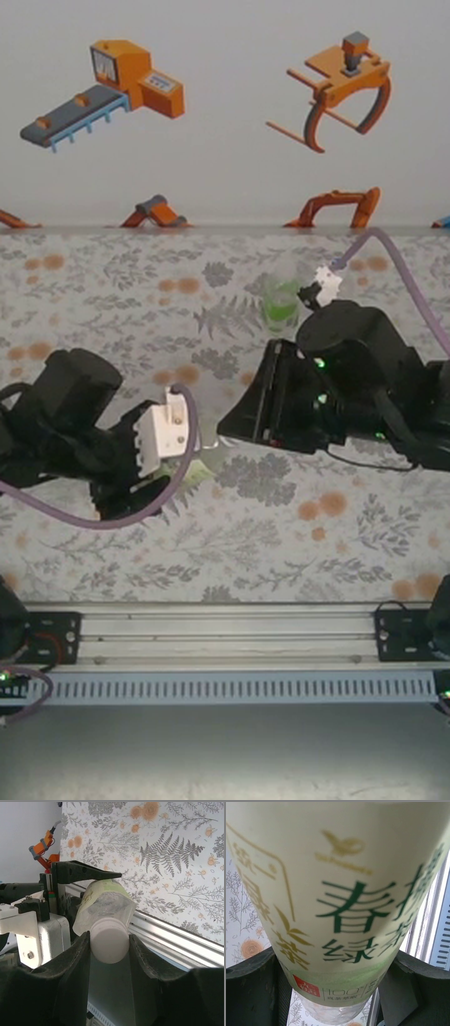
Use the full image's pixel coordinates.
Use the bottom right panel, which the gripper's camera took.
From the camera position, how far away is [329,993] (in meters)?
0.088

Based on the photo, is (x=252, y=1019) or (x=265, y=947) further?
(x=265, y=947)

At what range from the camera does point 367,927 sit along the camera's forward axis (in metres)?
0.056

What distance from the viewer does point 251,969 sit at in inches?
2.87

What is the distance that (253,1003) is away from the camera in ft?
0.228

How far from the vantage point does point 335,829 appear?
3.6 centimetres

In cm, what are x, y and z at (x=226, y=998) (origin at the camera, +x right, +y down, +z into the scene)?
(-3.3, 2.5, 5.3)

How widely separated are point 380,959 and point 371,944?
0.016 metres

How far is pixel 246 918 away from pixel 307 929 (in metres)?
0.344

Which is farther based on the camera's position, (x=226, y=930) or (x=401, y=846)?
(x=226, y=930)

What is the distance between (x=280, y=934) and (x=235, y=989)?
0.022 meters

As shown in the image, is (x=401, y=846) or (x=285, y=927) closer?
(x=401, y=846)

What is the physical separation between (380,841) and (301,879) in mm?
21

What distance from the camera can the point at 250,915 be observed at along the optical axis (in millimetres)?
355

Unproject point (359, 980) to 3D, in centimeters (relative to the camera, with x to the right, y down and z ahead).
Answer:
(0.9, 3.0, 8.2)

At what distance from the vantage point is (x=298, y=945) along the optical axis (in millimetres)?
65

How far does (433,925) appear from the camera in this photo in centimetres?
34.9

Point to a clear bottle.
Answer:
(339, 895)
